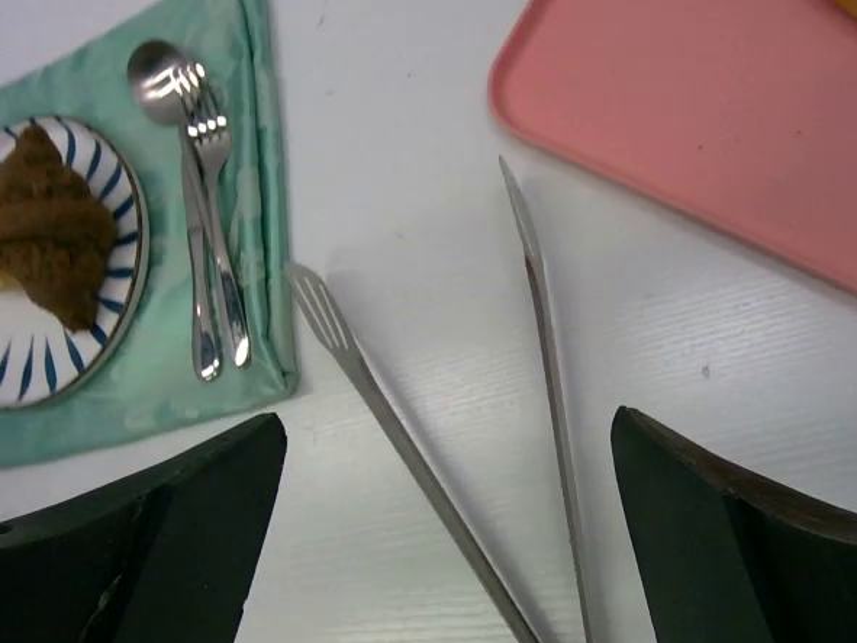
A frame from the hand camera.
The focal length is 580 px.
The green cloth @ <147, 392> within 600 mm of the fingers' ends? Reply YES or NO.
YES
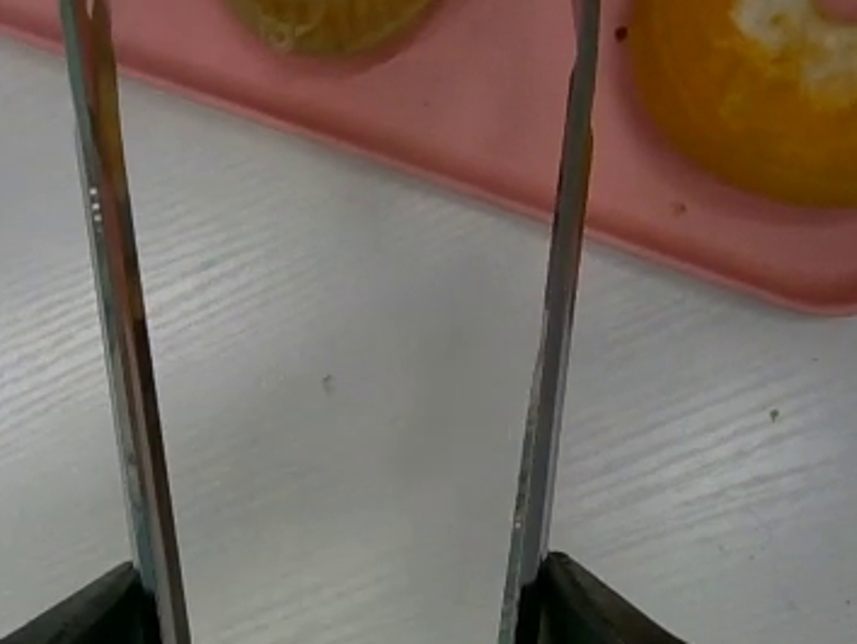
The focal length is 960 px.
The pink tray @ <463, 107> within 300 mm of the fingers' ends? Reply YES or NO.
YES
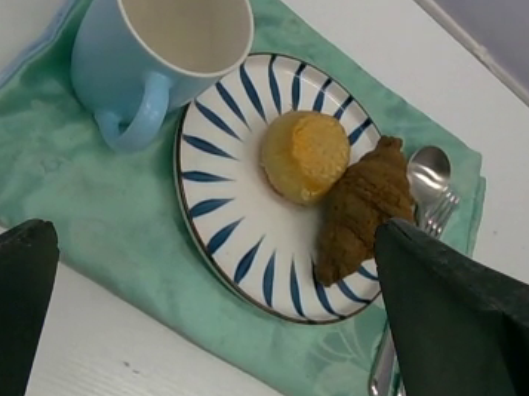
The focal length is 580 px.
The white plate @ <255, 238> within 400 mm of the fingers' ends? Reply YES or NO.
YES
